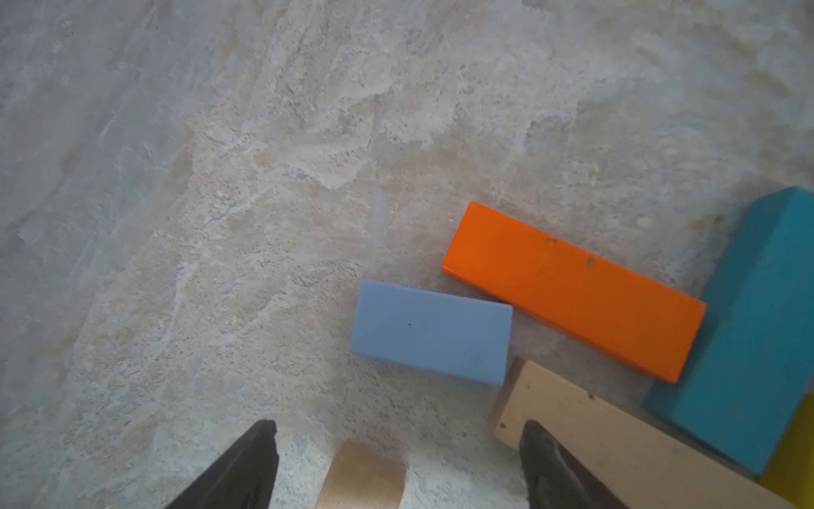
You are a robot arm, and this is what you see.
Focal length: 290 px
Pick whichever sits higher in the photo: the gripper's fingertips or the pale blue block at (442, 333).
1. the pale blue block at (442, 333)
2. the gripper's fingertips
1.
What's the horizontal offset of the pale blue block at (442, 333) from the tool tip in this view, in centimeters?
1.8 centimeters right
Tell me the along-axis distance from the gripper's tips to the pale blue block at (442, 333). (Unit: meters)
0.029 meters
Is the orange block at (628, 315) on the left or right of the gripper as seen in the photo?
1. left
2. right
2.
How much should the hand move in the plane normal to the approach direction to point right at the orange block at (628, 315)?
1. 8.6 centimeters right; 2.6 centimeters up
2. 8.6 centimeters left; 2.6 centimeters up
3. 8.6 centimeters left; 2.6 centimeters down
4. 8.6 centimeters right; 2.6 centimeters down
1.
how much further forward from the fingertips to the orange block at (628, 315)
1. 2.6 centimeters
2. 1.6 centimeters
1.
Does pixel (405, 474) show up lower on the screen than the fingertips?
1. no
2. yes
2.
